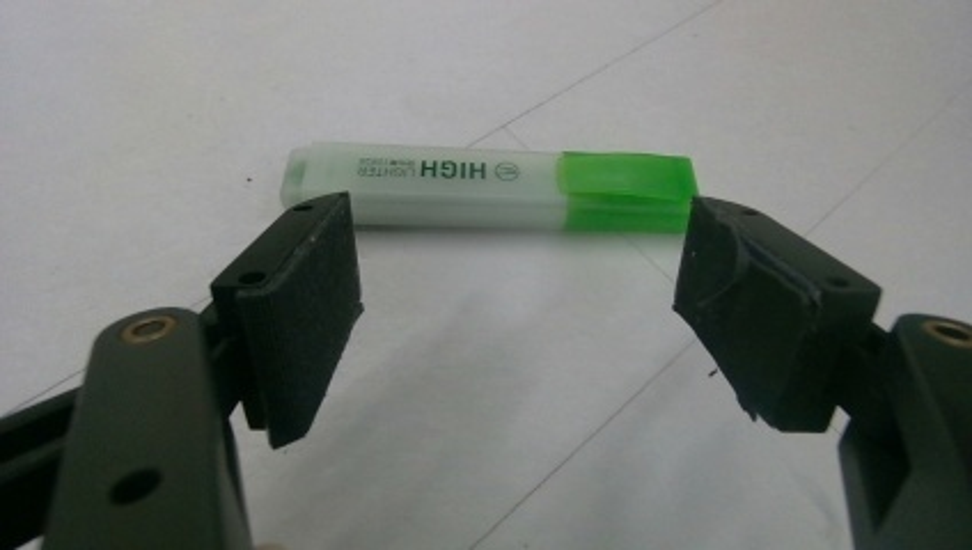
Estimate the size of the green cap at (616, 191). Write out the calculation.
True size ≈ 4.0 cm
Edges: (560, 191), (695, 191)
Size in pixels = 695 − 560 = 135 px
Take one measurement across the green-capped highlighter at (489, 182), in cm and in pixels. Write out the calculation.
True size ≈ 2.2 cm
Edges: (488, 225), (490, 152)
Size in pixels = √((490 − 488)² + (225 − 152)²) = 73 px
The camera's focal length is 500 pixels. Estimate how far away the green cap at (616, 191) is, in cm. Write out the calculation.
Depth = focal length × true size / size in pixels = 500 × 4.0 / 135 = 14.8 cm
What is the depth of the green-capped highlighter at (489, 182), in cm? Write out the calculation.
Depth = focal length × true size / size in pixels = 500 × 2.2 / 73 = 15.1 cm
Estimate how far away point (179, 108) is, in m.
0.17
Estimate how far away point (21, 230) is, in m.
0.14
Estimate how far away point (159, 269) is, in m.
0.14
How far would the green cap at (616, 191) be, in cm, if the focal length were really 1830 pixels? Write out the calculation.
Depth = focal length × true size / size in pixels = 1830 × 4.0 / 135 = 54.2 cm
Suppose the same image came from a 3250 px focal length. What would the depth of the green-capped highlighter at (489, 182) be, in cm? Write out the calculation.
Depth = focal length × true size / size in pixels = 3250 × 2.2 / 73 = 97.9 cm
